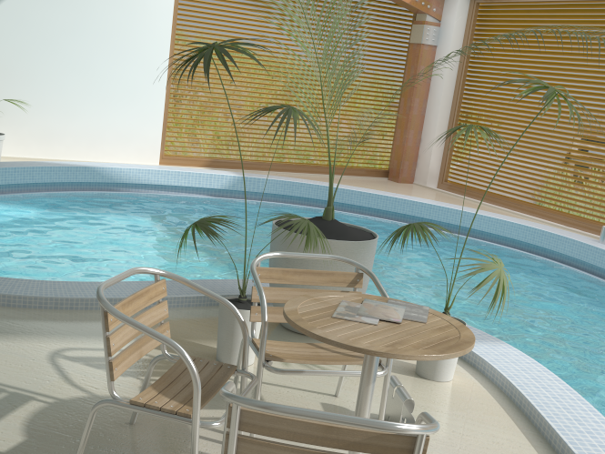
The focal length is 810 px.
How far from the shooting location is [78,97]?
35.1 feet

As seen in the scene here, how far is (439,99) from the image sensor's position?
12.9 metres

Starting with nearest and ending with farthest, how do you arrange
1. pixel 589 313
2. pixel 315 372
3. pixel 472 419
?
1. pixel 315 372
2. pixel 472 419
3. pixel 589 313

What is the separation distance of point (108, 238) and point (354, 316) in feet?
17.5

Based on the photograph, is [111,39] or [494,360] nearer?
[494,360]

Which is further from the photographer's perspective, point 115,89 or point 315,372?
point 115,89

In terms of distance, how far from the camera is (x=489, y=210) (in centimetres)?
1149

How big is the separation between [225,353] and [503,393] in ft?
5.05

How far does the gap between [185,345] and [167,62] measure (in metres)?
7.45

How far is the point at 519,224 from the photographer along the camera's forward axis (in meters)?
10.1

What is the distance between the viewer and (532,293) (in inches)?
316

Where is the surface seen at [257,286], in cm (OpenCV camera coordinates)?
(-19, 26, 350)

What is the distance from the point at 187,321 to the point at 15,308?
3.40 feet

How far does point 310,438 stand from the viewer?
2156 millimetres

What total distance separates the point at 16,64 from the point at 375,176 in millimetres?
6050

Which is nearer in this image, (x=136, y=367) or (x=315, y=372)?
(x=315, y=372)

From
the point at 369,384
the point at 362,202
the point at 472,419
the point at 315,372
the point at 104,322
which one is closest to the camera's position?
the point at 104,322

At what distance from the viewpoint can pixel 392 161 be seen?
44.0 feet

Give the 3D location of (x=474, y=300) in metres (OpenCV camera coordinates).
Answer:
(1.56, 0.67, 7.44)

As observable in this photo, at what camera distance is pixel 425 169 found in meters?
13.2

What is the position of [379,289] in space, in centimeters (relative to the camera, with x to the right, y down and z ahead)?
(35, 29, 372)

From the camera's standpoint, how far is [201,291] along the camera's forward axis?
10.8 ft

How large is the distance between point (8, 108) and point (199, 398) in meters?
8.59
